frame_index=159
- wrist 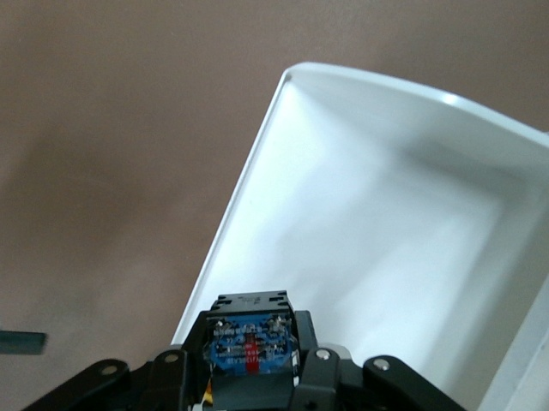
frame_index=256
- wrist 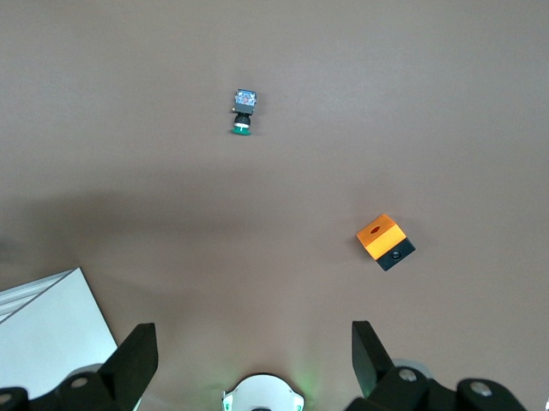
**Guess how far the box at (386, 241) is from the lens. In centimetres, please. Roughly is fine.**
61

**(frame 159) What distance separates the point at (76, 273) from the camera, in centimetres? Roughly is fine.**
36

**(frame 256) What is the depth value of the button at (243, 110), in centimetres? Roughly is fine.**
60

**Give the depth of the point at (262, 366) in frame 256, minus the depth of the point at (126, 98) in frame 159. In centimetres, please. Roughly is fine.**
43

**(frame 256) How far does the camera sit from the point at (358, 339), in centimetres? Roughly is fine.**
14

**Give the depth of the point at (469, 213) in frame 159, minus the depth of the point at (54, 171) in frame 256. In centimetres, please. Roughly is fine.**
-44

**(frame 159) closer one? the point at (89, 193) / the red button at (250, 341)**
red button at (250, 341)

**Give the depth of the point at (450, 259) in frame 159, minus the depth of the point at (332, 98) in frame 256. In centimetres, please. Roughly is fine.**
-40

